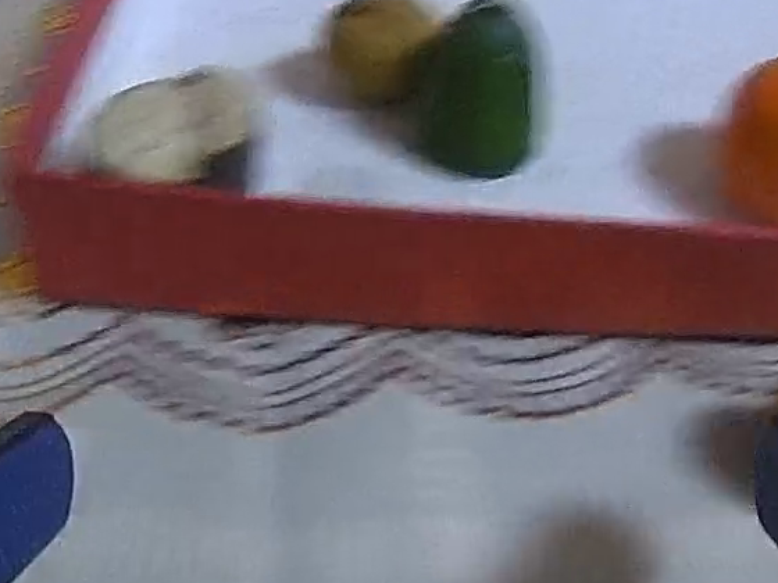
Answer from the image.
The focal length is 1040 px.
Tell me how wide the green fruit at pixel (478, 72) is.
~1.0 inches.
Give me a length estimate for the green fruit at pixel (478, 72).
~1.5 inches.
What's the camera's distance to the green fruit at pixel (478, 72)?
~8.8 inches.
